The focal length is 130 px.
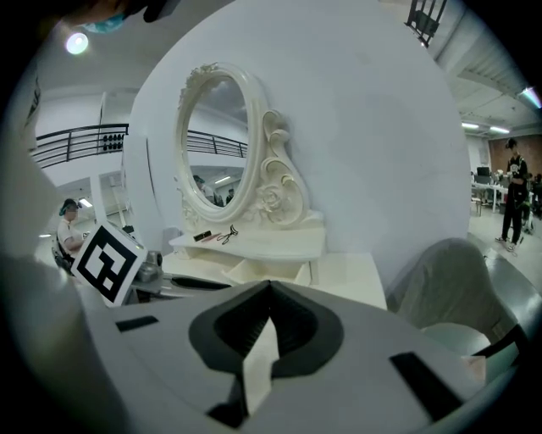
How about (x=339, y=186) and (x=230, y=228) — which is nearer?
(x=339, y=186)

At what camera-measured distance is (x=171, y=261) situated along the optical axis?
0.526 metres

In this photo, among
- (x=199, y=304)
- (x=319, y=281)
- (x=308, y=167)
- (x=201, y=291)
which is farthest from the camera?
(x=308, y=167)

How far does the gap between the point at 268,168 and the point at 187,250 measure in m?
0.492

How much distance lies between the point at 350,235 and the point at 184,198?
2.388ft

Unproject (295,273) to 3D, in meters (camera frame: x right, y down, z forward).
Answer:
(0.046, 0.116, 0.248)

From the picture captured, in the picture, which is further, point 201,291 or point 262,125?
point 262,125

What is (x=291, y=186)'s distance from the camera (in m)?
0.315

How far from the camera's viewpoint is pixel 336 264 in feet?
0.981

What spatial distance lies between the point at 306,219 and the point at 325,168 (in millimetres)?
141

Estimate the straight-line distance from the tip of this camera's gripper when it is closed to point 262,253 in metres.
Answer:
0.153

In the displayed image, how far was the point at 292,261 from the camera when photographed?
0.718 ft

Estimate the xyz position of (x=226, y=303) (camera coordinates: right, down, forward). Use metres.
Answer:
(-0.026, 0.049, 0.061)

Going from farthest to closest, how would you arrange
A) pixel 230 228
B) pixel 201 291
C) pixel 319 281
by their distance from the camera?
pixel 230 228, pixel 319 281, pixel 201 291

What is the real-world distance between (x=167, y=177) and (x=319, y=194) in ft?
3.367

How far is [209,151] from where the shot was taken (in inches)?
19.00

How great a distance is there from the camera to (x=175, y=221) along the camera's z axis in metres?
0.835

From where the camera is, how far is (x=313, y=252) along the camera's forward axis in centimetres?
21.6

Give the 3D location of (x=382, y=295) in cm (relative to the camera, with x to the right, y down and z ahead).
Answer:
(20.0, 14.4, 16.9)

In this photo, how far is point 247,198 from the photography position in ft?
1.259

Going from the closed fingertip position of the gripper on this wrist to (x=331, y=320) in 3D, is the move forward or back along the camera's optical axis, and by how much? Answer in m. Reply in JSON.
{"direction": "back", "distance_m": 0.061}

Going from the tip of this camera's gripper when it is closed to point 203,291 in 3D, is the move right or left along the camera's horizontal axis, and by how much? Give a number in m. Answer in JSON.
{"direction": "left", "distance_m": 0.077}

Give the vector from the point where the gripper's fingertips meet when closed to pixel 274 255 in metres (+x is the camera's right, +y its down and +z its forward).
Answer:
(0.011, 0.021, 0.130)

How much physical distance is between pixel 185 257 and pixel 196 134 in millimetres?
584

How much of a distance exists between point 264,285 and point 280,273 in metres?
0.182

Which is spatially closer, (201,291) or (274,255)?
(201,291)

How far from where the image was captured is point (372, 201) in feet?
0.877
